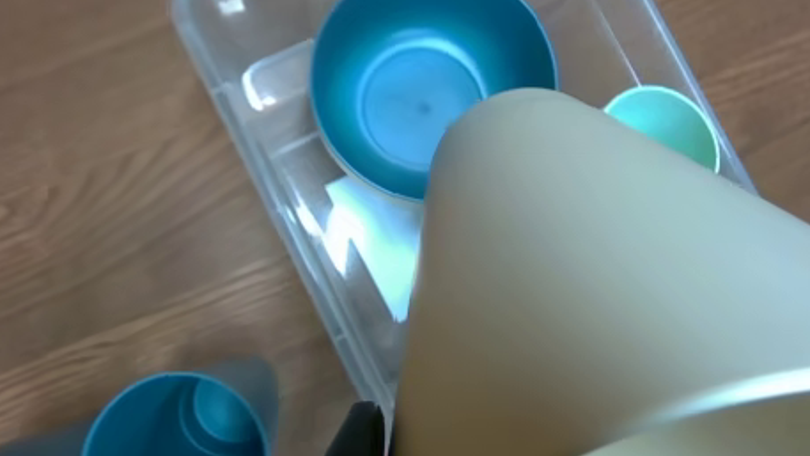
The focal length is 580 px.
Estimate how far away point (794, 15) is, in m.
0.528
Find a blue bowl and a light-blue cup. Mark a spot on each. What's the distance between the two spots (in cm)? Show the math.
Blue bowl: at (433, 41), depth ≈ 45.1 cm
Light-blue cup: at (649, 107), depth ≈ 36.1 cm
Difference in the image plane ≈ 14.8 cm
Depth difference = 45.1 - 36.1 = 9.0 cm
Distance = √(difference in the image plane² + depth difference²) = √(14.8² + 9.0²) = 17.3 cm
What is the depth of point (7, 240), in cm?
44.4
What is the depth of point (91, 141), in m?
0.458
